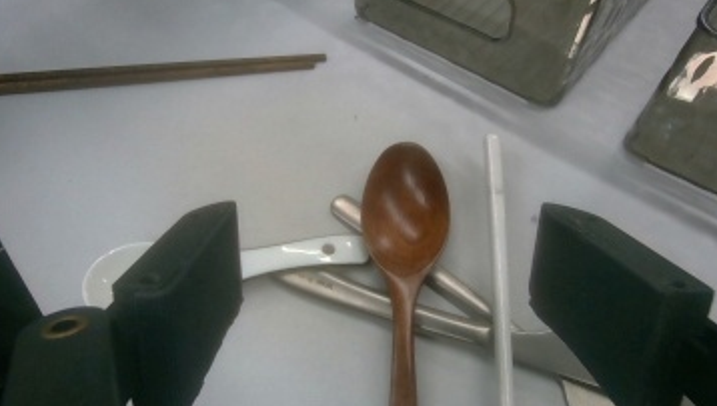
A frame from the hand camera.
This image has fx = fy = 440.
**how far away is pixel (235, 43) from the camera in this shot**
About 30.5 cm

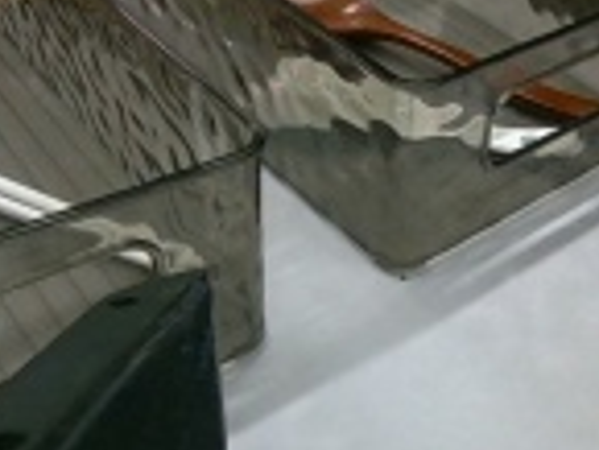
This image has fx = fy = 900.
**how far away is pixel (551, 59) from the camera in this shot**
About 28.3 cm

